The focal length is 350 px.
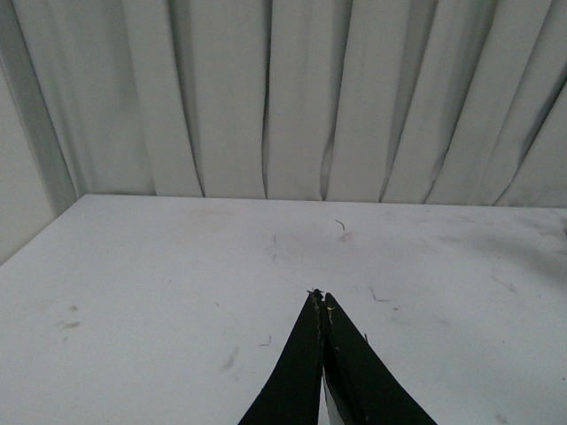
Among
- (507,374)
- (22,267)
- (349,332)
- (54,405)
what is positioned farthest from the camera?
(22,267)

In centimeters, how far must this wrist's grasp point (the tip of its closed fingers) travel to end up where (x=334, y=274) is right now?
42.2

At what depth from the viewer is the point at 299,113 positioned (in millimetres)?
587

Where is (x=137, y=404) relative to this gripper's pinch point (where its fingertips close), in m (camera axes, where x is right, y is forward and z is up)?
(-0.149, 0.234, -0.158)

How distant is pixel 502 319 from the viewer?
0.45 meters

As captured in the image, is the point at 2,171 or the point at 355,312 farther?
the point at 2,171

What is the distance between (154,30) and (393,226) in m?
0.49

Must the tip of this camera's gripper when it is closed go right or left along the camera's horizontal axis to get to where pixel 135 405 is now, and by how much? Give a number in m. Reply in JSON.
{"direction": "left", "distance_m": 0.150}

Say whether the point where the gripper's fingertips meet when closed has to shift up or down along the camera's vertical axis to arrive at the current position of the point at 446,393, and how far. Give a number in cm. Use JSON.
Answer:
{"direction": "down", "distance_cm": 15.7}

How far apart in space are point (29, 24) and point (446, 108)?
25.44 inches

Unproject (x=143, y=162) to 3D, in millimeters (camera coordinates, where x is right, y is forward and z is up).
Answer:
(-261, 656, 102)

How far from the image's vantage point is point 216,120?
0.59 m

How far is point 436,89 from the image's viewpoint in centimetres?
55.5

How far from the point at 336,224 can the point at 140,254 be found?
329 millimetres

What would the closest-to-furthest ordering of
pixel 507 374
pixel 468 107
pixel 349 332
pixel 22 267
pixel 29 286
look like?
pixel 349 332 < pixel 507 374 < pixel 29 286 < pixel 22 267 < pixel 468 107

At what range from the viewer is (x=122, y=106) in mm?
587

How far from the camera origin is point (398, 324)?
433mm

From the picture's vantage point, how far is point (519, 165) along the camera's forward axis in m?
0.64

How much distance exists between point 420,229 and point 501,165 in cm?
19.1

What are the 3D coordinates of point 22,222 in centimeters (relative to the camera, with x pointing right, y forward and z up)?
(-40.8, 54.6, -0.8)

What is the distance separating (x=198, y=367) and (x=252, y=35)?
1.481 ft

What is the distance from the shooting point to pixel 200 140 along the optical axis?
2.030 feet

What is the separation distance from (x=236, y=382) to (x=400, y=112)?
47.7cm

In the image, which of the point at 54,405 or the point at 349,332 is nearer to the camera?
the point at 349,332

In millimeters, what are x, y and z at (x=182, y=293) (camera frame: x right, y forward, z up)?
(-135, 471, -101)

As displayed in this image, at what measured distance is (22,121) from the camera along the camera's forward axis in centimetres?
53.0

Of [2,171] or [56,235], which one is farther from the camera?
[56,235]
